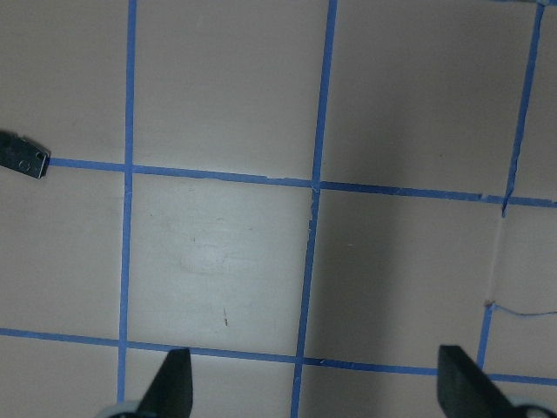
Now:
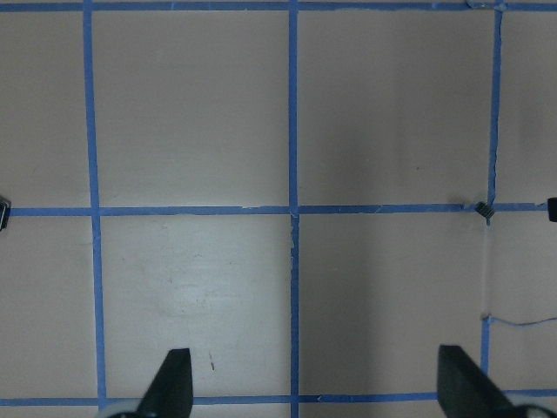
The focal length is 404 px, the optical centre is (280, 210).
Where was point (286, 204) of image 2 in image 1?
[309, 178]
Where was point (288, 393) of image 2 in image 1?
[294, 354]
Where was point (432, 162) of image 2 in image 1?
[456, 150]
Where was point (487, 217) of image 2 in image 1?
[503, 209]
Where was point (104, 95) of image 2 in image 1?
[144, 57]
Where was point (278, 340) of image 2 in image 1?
[288, 305]
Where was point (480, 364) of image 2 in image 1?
[478, 349]
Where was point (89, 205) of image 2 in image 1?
[123, 162]
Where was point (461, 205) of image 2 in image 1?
[479, 195]
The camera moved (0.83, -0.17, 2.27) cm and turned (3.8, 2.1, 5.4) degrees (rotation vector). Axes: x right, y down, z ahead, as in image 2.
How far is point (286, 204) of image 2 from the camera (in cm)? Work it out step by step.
Same point in image 1: (309, 178)
Lens distortion: small
Corrected for the turn = (309, 178) rotated by (-3.8, -2.1, -5.4) degrees = (292, 203)
Shift in x = 292 − 286 = 6 px, too small to triangulate
Depth ≈ 49.3 cm
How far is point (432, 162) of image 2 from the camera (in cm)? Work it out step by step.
Same point in image 1: (456, 150)
Lens distortion: small
Corrected for the turn = (456, 150) rotated by (-3.8, -2.1, -5.4) degrees = (432, 163)
Shift in y = 163 − 162 = 1 px, too small to triangulate
Depth ≈ 49.3 cm
